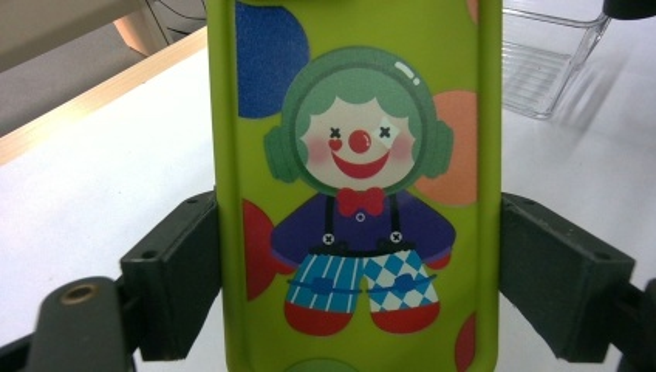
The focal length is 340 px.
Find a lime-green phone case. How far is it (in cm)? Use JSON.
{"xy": [356, 90], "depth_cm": 7.6}
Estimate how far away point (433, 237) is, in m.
0.082
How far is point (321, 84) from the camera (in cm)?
7.6
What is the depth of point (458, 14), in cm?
7.6
